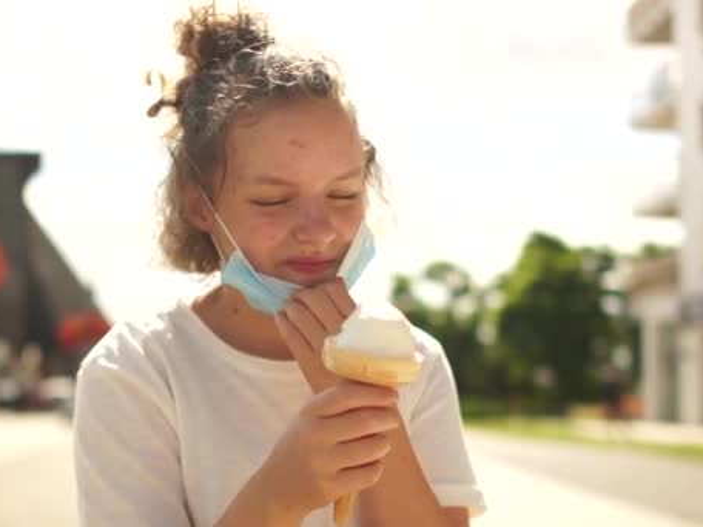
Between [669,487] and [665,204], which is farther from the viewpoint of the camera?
[665,204]

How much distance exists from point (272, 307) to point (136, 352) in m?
0.22

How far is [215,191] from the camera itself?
2.02 metres

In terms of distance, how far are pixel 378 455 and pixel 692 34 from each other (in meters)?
36.2

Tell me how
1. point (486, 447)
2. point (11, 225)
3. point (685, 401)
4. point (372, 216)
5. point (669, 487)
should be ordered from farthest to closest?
point (11, 225) → point (685, 401) → point (486, 447) → point (669, 487) → point (372, 216)

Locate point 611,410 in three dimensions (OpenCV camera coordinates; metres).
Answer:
(6.01, 3.41, 31.22)

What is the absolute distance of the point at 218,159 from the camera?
197cm

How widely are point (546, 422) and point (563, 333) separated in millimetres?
17979

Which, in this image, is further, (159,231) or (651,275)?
(651,275)

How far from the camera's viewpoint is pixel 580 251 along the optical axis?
7818 cm

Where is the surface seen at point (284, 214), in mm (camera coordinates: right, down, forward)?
(-95, -69, 1894)

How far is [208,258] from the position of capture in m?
2.26

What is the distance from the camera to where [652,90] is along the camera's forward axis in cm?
3843

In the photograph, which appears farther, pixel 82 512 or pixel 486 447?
pixel 486 447

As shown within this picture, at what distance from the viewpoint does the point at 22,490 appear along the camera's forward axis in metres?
12.1

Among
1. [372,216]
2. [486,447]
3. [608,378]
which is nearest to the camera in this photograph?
[372,216]

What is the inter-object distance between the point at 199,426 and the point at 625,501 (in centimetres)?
991

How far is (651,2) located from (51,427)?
18886 mm

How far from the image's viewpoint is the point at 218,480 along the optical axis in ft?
6.25

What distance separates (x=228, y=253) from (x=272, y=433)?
0.29 metres

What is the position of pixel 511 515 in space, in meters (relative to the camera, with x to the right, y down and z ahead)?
(1.18, 1.87, 9.98)

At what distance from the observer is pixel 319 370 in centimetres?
171

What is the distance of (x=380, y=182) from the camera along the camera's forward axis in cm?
226
